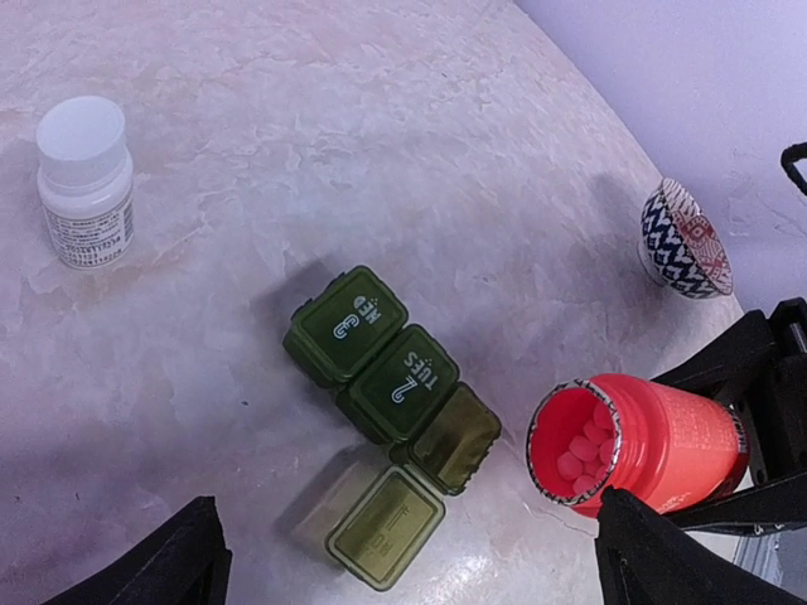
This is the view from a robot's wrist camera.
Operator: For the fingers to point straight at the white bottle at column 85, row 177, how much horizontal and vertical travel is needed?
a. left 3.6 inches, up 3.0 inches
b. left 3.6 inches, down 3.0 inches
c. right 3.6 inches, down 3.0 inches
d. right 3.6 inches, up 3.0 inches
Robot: a
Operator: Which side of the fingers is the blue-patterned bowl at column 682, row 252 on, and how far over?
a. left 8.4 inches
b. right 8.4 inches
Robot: b
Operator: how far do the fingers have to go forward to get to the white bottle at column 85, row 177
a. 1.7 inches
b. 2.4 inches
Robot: a
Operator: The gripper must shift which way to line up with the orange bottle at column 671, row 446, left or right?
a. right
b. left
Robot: a
